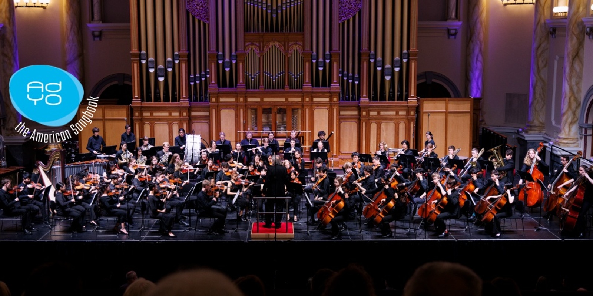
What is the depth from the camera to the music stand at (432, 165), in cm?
1210.2
